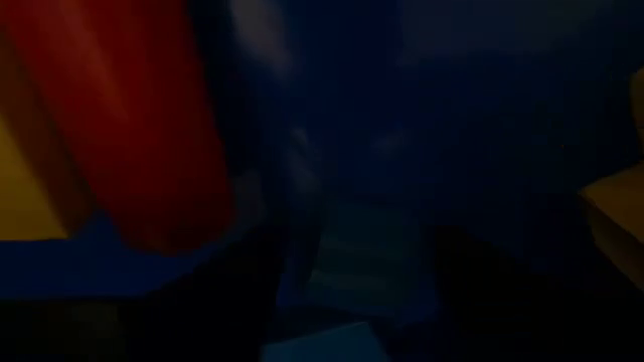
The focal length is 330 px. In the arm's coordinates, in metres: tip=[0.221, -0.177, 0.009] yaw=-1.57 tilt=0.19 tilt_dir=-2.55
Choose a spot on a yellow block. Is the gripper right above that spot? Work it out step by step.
Yellow block: pixel (45, 204)
Going straight down, the gripper lands at: (357, 237)
Gap right in the picture ≈ -0.071 m
Gap up in the picture ≈ 0.033 m
Picture right, in the arm's axes = (cos(yaw), sin(yaw)) = (cos(-1.57), sin(-1.57)) = (0.001, -1.000)
Picture up, in the arm's axes = (-sin(yaw), cos(yaw)) = (1.000, 0.001)
Move = gap right × picture right + gap up × picture up = -0.071 × (0.001, -1.000) + 0.033 × (1.000, 0.001) = (0.033, 0.071) m
Goal = tip + move = (0.221, -0.177) + (0.033, 0.071) = (0.254, -0.106) m
Distance to move = √(0.033² + 0.071²) = 0.078 m
Lined up (within 0.02 m)? 0.078 ≥ 0.02, so no
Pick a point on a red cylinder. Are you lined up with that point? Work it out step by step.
Red cylinder: pixel (108, 49)
Going straight down, the gripper lands at: (357, 237)
Gap right in the picture ≈ -0.051 m
Gap up in the picture ≈ 0.062 m
Picture right, in the arm's axes = (cos(yaw), sin(yaw)) = (cos(-1.57), sin(-1.57)) = (0.001, -1.000)
Picture up, in the arm's axes = (-sin(yaw), cos(yaw)) = (1.000, 0.001)
Move = gap right × picture right + gap up × picture up = -0.051 × (0.001, -1.000) + 0.062 × (1.000, 0.001) = (0.062, 0.051) m
Goal = tip + move = (0.221, -0.177) + (0.062, 0.051) = (0.283, -0.126) m
Distance to move = √(0.062² + 0.051²) = 0.080 m
Lined up (within 0.02 m)? 0.080 ≥ 0.02, so no
